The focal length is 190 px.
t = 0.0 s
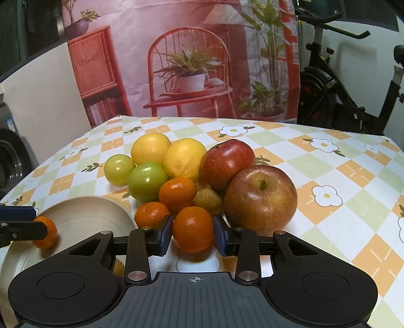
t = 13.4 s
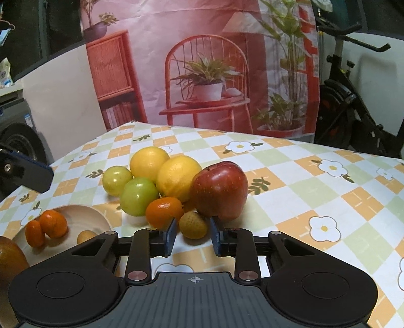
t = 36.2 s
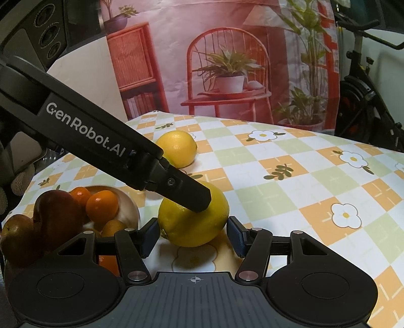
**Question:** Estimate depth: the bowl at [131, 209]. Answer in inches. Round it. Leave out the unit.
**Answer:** 7

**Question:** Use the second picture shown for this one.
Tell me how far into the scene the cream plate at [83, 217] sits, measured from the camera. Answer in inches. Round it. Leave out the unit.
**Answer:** 8

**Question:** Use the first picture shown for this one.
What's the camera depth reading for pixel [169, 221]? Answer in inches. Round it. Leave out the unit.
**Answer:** 5

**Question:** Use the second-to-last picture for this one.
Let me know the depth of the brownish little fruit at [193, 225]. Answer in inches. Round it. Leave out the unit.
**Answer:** 7

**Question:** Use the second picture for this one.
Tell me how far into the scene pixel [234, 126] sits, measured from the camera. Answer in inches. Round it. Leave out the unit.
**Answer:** 37

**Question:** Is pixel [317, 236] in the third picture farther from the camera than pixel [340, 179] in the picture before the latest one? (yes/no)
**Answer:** No

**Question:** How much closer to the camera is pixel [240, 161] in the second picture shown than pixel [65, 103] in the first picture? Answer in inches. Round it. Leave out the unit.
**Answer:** 24

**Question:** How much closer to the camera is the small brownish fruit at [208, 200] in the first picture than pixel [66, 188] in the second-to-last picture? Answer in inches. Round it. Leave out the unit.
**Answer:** 5

